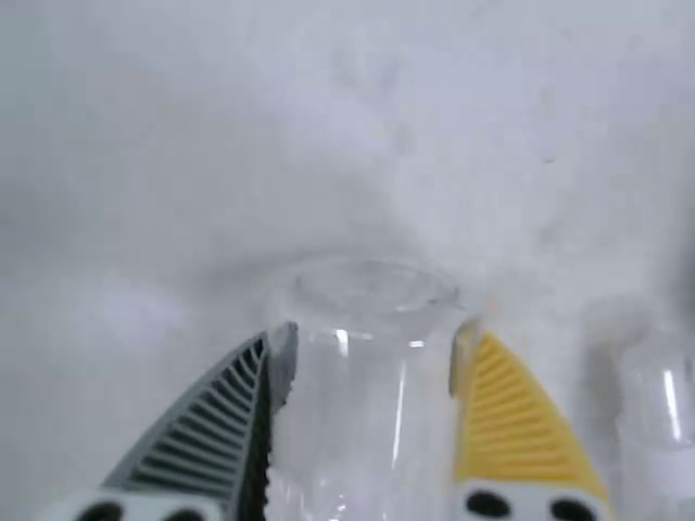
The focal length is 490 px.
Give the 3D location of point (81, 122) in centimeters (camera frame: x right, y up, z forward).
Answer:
(-6.4, 3.4, 11.9)

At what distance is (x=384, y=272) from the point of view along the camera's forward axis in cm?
12.8

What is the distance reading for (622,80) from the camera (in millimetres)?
114

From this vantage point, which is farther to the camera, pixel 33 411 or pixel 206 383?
pixel 33 411

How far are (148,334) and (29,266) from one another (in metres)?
0.036

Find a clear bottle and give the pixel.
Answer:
[369,359]

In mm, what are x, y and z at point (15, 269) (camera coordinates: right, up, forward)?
(-90, -1, 134)

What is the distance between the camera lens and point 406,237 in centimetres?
12.9

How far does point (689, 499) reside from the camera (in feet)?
0.518

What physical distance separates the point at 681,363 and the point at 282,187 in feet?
0.404

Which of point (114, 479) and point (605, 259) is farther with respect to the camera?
point (605, 259)

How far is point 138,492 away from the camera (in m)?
0.077

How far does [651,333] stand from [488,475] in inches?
3.30

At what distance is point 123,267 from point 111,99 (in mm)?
43

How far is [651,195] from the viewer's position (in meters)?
0.124

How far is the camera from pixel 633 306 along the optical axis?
0.136 meters

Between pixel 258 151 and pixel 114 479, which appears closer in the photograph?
pixel 114 479

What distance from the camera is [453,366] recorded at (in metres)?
0.110
